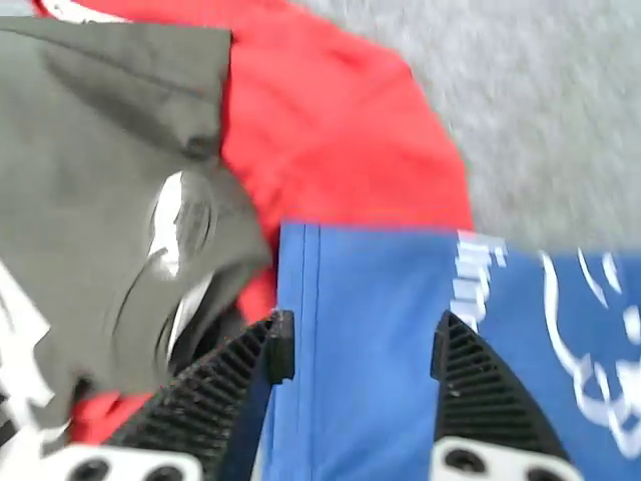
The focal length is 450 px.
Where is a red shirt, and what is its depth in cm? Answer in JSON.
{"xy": [340, 131], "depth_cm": 20.1}
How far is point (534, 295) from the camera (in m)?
0.202
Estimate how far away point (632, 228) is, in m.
0.203
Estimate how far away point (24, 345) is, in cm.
18.6
